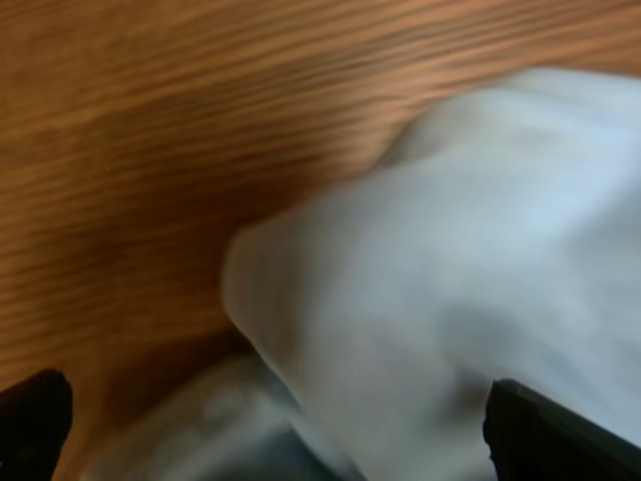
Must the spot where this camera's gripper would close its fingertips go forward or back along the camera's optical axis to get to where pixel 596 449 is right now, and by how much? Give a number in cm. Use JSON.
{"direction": "back", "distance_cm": 2.7}

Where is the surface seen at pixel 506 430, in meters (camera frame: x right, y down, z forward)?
(0.038, 0.039, 0.091)

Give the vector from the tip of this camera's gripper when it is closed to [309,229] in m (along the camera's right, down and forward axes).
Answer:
(0.006, -0.037, 0.028)

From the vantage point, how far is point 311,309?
4.83 inches

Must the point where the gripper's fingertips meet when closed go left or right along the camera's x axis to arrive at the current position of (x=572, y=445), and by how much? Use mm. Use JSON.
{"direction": "right", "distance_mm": 50}

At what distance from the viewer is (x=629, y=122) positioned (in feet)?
0.394

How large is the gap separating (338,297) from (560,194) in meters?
0.065

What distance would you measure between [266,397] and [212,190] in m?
0.062

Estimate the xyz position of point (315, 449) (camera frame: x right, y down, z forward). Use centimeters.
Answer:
(-0.2, 6.2, 12.9)

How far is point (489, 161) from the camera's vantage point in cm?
11.9

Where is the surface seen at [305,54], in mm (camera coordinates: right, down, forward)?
(-4, -50, 117)

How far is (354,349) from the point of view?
0.124m

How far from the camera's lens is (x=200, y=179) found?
0.400 feet

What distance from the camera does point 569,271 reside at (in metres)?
0.126

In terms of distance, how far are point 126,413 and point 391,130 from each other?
117mm

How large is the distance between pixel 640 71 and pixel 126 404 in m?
0.173

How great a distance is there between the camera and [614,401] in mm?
132

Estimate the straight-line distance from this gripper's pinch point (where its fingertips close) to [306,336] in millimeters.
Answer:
30

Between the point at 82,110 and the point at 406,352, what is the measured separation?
0.379 feet

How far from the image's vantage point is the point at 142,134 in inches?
4.72

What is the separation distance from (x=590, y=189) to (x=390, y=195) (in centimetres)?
5.3

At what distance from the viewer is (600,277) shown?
0.127 metres
